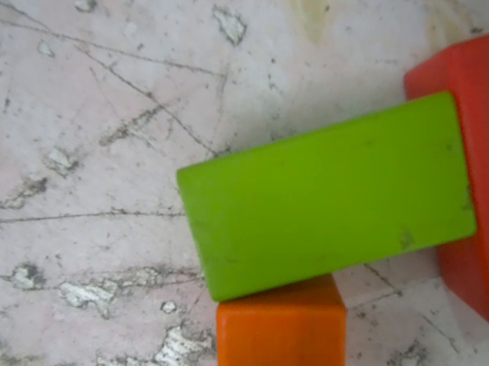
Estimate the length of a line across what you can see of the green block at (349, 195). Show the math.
True size ≈ 6.0 cm
Edge pixels: (194, 241), (465, 161)
Apparent size = √((465 − 194)² + (241 − 161)²) = 283 px
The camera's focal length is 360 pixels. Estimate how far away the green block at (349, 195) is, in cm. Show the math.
Depth = focal length × true size ÷ apparent size = 360 × 6.0 ÷ 283 = 7.6 cm
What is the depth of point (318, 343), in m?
0.080
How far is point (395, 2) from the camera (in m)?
0.097
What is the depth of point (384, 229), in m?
0.077
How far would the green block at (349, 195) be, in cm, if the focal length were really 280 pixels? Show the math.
Depth = focal length × true size ÷ apparent size = 280 × 6.0 ÷ 283 = 5.9 cm
